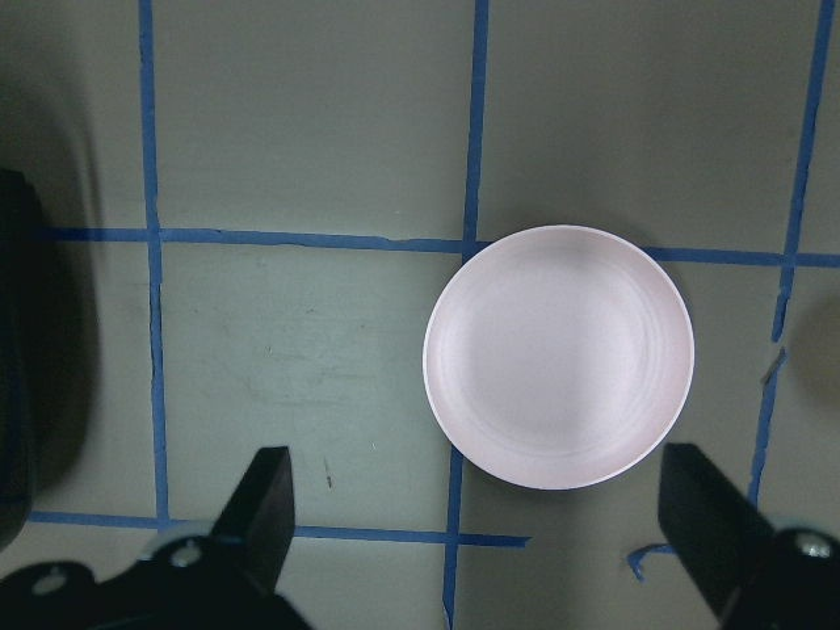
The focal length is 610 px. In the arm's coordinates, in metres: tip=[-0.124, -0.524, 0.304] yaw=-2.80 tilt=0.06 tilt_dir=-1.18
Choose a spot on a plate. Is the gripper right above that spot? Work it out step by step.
Plate: pixel (559, 357)
Going straight down, the gripper lands at: (457, 306)
Error right in the image ~ 0.079 m
Error up in the image ~ -0.043 m
Image right, in the arm's axes = (cos(yaw), sin(yaw)) = (cos(-2.80), sin(-2.80)) = (-0.942, -0.335)
Image up, in the arm's axes = (-sin(yaw), cos(yaw)) = (0.335, -0.942)
Move = error right * image right + error up * image up = 0.079 * (-0.942, -0.335) + (-0.043) * (0.335, -0.942) = (-0.089, 0.014) m
Goal = tip + move = (-0.124, -0.524) + (-0.089, 0.014) = (-0.213, -0.510) m
Length of the move = sqrt((-0.089)**2 + 0.014**2) = 0.090 m
Lined up (within 0.02 m)? 0.090 >= 0.02, so no
